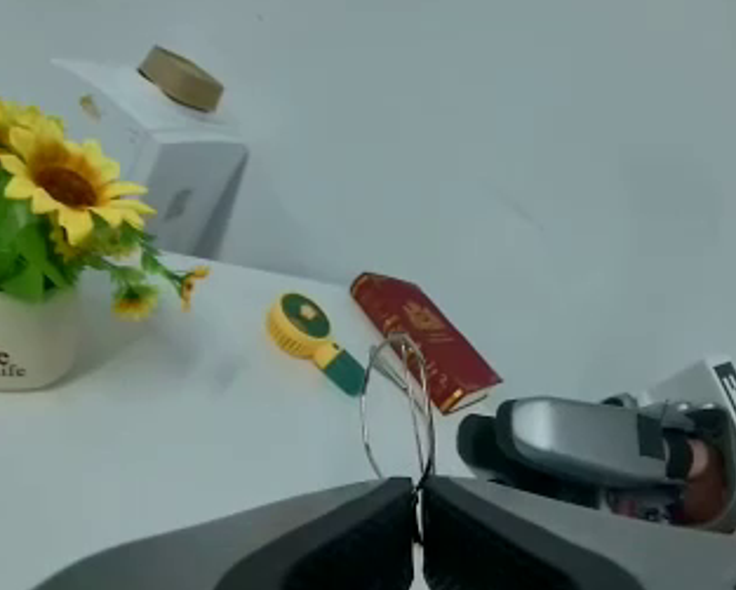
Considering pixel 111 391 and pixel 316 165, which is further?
pixel 316 165

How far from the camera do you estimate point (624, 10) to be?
1.663 feet

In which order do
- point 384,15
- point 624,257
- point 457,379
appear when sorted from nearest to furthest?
point 457,379 < point 384,15 < point 624,257

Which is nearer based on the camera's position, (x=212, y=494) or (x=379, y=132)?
(x=212, y=494)

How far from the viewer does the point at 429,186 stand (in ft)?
2.34

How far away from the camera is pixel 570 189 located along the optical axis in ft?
2.16

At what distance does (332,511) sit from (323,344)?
336mm

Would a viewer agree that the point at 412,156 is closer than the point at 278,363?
No

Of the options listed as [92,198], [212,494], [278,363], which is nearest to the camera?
[92,198]

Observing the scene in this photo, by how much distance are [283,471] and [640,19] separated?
998mm

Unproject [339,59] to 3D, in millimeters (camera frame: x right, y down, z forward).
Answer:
(-68, -478, 654)

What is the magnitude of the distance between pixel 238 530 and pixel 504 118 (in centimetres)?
76.3

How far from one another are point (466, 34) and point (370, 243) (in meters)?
0.48

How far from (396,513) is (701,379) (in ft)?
0.61

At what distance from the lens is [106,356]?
0.27 meters

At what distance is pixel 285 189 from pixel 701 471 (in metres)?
0.79

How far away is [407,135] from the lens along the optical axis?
684 mm

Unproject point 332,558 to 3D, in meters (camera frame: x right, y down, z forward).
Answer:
(-0.009, 0.057, 0.067)

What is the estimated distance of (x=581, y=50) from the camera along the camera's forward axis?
559 mm

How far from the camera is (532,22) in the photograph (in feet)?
1.84

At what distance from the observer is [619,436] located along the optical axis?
12.2 centimetres

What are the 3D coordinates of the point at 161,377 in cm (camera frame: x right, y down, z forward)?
(-18.0, 7.0, 29.0)

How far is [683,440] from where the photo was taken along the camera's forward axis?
0.12 metres
